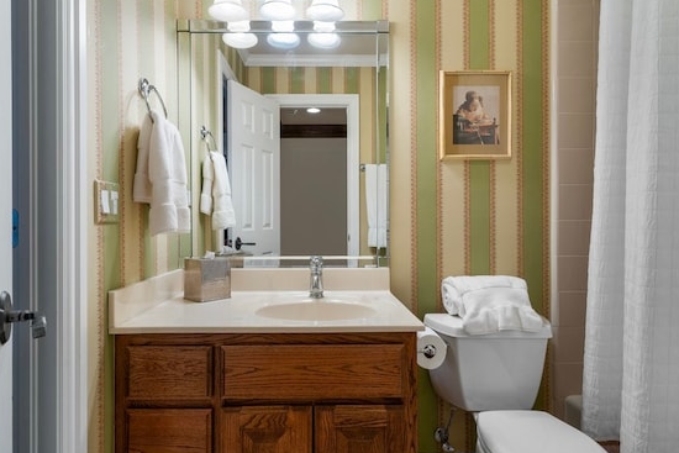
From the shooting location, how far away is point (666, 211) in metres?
1.28

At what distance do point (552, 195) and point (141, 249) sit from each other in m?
1.58

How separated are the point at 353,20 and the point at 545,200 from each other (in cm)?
108

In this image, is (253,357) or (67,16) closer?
(67,16)

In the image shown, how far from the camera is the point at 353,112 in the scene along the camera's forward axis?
192 centimetres

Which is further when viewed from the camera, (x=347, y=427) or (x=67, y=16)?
(x=347, y=427)

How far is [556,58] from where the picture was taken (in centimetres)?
191

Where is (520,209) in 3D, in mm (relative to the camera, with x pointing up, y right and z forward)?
(72, 745, 1973)

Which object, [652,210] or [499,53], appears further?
[499,53]

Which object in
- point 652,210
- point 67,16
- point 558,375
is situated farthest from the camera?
point 558,375

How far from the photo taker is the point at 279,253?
1.94m

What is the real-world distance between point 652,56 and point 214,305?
4.96ft

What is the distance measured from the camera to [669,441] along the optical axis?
131 cm

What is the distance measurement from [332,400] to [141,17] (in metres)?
1.34

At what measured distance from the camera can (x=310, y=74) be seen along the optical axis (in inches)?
75.1

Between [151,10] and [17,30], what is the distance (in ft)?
2.13

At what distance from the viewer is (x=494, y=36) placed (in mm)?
1941

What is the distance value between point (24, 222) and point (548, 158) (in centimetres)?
184

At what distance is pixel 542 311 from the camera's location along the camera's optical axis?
199 cm

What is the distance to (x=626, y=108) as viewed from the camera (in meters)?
1.50

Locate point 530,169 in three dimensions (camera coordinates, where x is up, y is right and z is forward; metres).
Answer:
(0.23, 0.78, 1.97)

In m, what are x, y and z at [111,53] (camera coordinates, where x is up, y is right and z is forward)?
(0.49, -0.64, 1.29)

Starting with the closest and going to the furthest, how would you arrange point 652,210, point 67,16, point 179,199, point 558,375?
point 67,16, point 652,210, point 179,199, point 558,375
